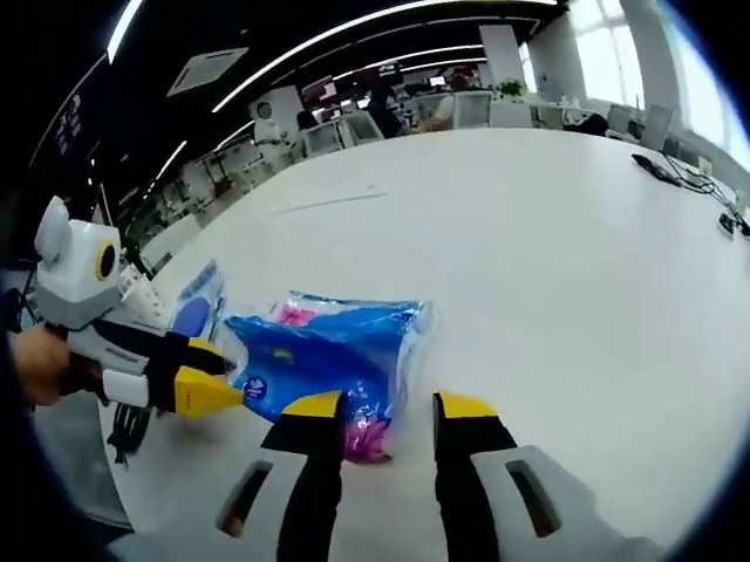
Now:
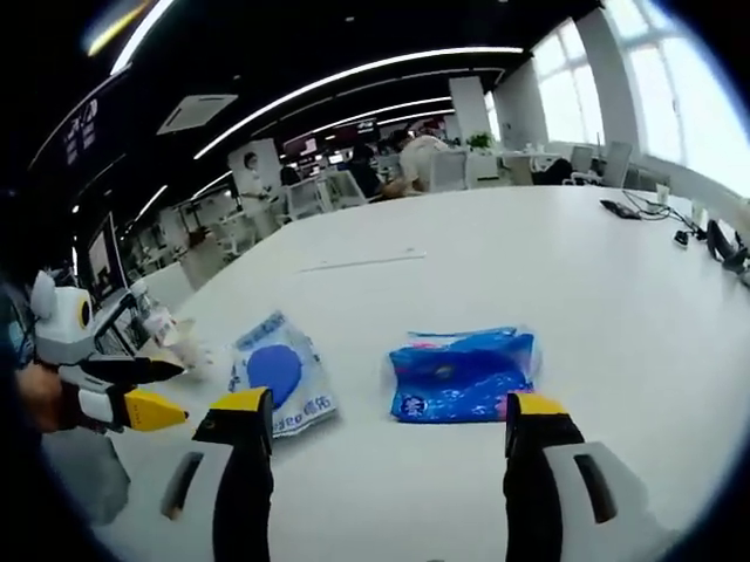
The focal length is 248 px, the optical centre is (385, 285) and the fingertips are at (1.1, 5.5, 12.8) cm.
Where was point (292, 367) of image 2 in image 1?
[197, 320]
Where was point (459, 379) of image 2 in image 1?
[302, 368]
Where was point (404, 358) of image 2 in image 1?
[239, 330]
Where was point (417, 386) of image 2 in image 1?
[262, 366]
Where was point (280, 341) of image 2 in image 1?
[205, 293]
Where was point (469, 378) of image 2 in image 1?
[311, 369]
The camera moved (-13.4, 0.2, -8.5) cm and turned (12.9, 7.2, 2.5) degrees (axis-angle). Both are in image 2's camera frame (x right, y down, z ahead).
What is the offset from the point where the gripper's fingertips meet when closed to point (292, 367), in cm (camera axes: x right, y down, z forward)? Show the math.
Match in image 1: (197, 320)
Lens distortion: too large to triangulate
Depth by eye ≈ 26.9 cm
Right of the camera ≈ -11.1 cm
Down from the camera ≈ 9.7 cm
From the fingertips = (right, down, depth) − fingertips = (-11.1, 9.7, 26.9) − (1.1, 5.5, 12.8) = (-12.2, 4.2, 14.1) cm
Between the fingers? no
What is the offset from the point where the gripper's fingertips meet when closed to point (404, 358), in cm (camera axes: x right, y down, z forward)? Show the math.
Match in image 1: (239, 330)
Lens distortion: too large to triangulate
Depth by eye ≈ 21.0 cm
Right of the camera ≈ 1.7 cm
Down from the camera ≈ 6.4 cm
From the fingertips = (right, down, depth) − fingertips = (1.7, 6.4, 21.0) − (1.1, 5.5, 12.8) = (0.6, 0.9, 8.2) cm
Between the fingers? no
